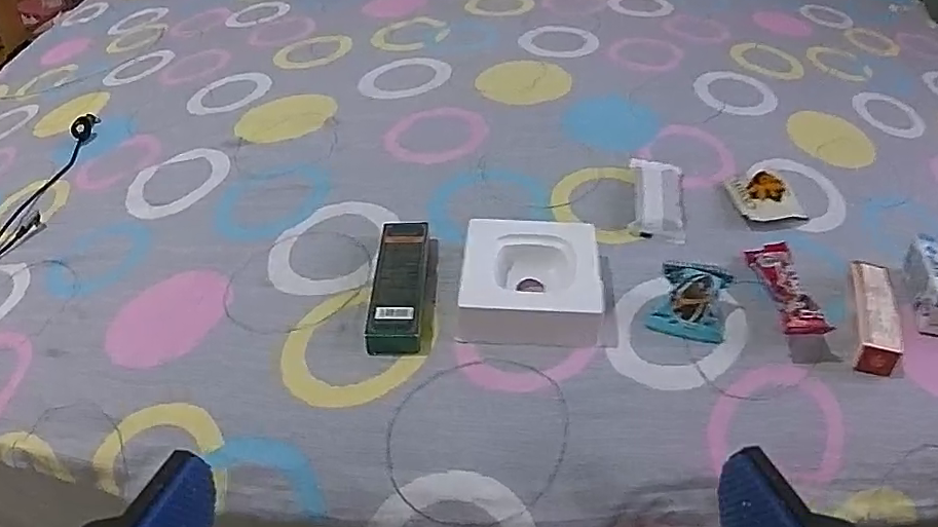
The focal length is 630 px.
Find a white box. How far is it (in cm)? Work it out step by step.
Position in the image: (549, 260)
Endpoints: (460, 280), (602, 286)
Span in pixels = sqrt((602 - 460)^2 + (286 - 280)^2) = 142 px
Real span: about 9.5 cm
Depth = focal length * real span / span in pixels = 630 * 9.5 / 142 = 42.1 cm
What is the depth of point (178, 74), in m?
0.771
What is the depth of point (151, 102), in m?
0.717
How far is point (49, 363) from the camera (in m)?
0.413
